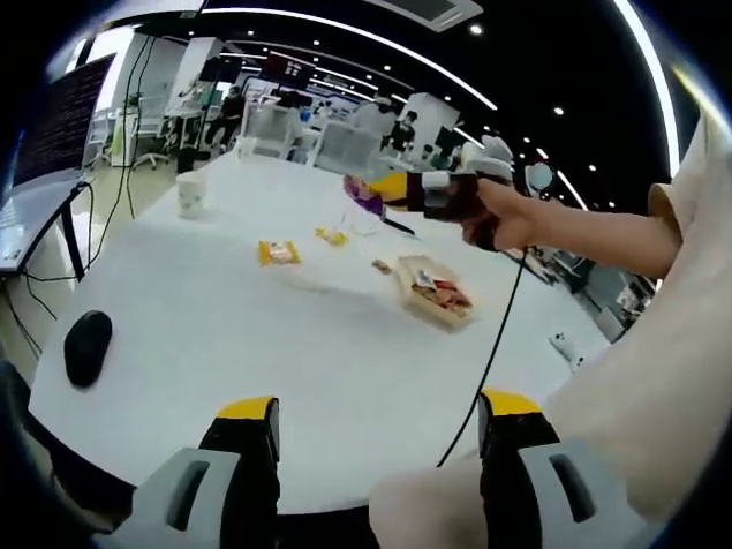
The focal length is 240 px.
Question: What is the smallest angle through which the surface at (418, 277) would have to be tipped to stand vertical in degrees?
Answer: about 87 deg

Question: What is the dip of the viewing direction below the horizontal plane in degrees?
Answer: about 31 deg

